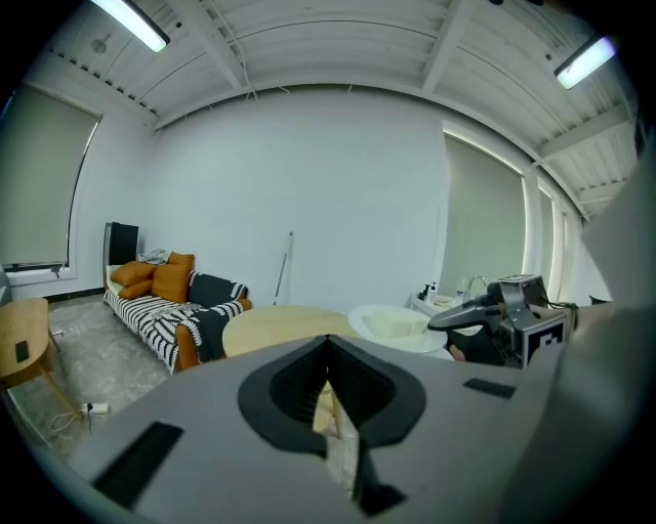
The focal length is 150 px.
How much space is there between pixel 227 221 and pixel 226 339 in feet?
3.815

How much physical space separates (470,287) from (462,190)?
0.850 meters

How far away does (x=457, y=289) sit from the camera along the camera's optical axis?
101.9 cm

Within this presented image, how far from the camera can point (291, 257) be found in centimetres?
117.5

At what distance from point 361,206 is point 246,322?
1036mm

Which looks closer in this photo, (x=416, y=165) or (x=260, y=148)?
(x=416, y=165)

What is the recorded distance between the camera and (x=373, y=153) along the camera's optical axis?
3.526 ft

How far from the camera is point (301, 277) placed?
1.176 meters

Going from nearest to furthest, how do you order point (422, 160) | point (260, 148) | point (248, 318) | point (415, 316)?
point (415, 316) → point (248, 318) → point (422, 160) → point (260, 148)

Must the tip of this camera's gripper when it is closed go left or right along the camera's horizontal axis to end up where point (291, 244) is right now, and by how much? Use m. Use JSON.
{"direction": "left", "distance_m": 0.290}

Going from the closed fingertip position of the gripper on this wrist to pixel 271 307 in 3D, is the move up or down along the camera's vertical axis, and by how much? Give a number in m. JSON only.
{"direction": "down", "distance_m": 0.186}

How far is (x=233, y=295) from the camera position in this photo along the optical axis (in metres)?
1.141

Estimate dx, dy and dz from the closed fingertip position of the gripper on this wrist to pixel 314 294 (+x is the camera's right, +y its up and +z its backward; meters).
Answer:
(-0.116, -0.202, -1.064)

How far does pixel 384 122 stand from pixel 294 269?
4.938 ft

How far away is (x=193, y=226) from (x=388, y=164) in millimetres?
1902

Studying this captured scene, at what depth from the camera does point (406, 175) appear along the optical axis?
3.487 ft

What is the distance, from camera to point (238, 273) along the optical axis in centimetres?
122.7

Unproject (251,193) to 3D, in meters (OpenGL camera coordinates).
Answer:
(-0.651, 0.575, -1.179)

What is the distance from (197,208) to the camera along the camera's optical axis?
123.9 centimetres

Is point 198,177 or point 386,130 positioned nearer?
point 386,130

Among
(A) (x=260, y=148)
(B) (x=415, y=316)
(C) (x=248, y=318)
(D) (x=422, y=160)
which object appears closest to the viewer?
(B) (x=415, y=316)

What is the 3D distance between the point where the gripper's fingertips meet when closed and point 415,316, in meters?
0.202

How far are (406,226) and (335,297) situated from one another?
0.763 m

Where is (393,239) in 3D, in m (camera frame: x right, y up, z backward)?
(0.484, 0.160, -1.101)

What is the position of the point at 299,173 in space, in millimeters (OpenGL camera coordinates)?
(-228, 708, -1137)

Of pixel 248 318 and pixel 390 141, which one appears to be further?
pixel 390 141

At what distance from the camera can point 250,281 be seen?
1.220 m
